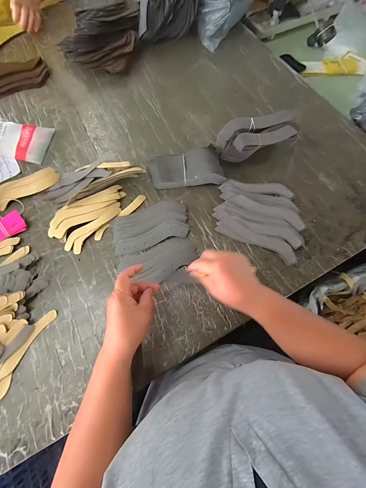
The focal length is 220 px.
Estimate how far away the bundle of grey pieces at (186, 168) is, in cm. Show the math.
Endpoints: (147, 171), (220, 165)
Real size ≈ 17.6 cm
Size in the image = √((220 - 147)² + (171 - 165)²) = 73 px
Depth = focal length × real size / size in the image = 220 × 17.6 / 73 = 53.0 cm
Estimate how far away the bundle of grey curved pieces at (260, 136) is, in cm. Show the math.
Endpoints: (216, 151), (293, 114)
Real size ≈ 20.2 cm
Size in the image = √((293 - 216)² + (151 - 114)²) = 85 px
Depth = focal length × real size / size in the image = 220 × 20.2 / 85 = 52.3 cm
